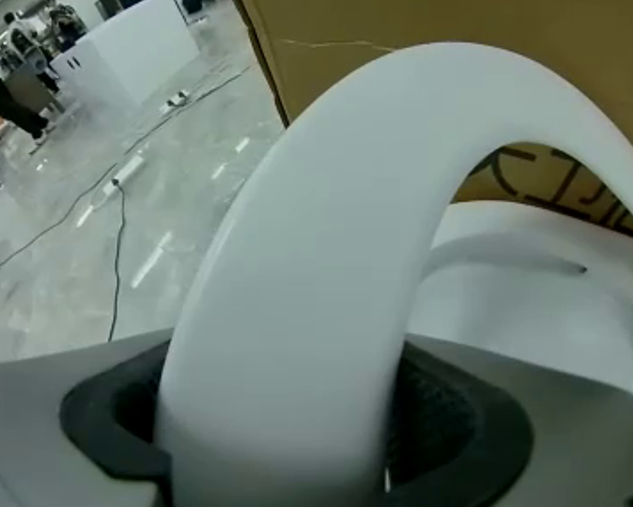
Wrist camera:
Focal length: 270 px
- how far away is the spot at column 300, row 265 from the camera in this shot
Give it in millimeters. No need to be exact. Answer in JSON.
- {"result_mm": 72}
- What's the as-the-crow-flies distance from the spot at column 236, row 187 to the spot at column 504, row 199? Give it in millimeters. No need to be exact. Answer in JSON.
- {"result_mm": 812}
- Given the spot at column 316, row 328 and the spot at column 236, row 187, return the one farther from the camera. Answer in JSON.
- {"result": "spot at column 236, row 187"}
